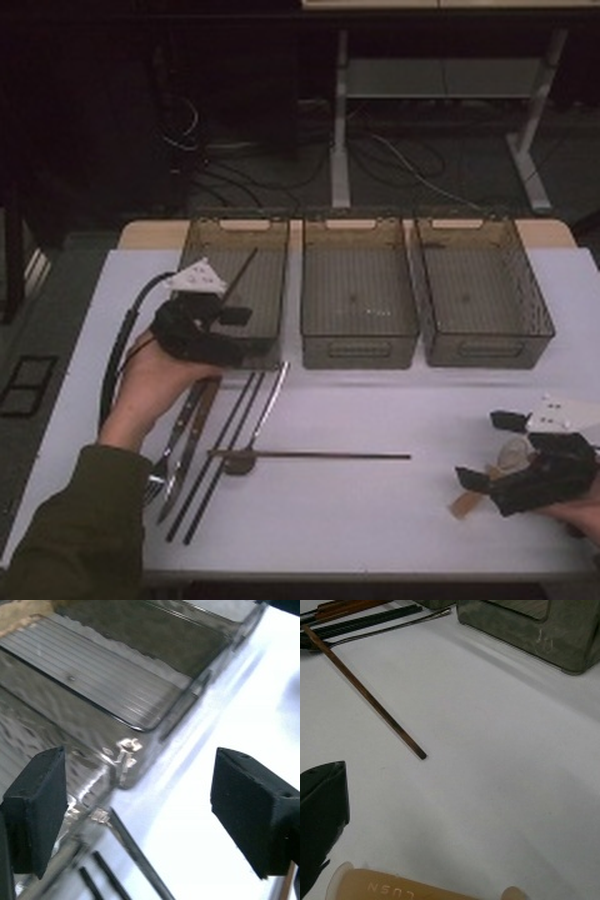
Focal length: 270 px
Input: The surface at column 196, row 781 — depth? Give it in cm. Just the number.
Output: 24.7
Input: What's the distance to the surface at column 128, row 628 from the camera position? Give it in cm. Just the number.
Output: 31.4
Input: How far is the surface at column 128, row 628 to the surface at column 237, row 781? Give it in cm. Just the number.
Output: 27.7
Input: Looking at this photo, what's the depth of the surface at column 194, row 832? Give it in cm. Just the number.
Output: 21.8
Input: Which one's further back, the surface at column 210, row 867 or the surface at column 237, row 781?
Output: surface at column 210, row 867
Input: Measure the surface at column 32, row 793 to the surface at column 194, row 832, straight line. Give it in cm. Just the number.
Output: 17.4
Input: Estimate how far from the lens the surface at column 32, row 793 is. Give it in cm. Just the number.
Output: 6.6
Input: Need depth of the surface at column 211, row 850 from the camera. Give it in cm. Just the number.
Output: 21.3
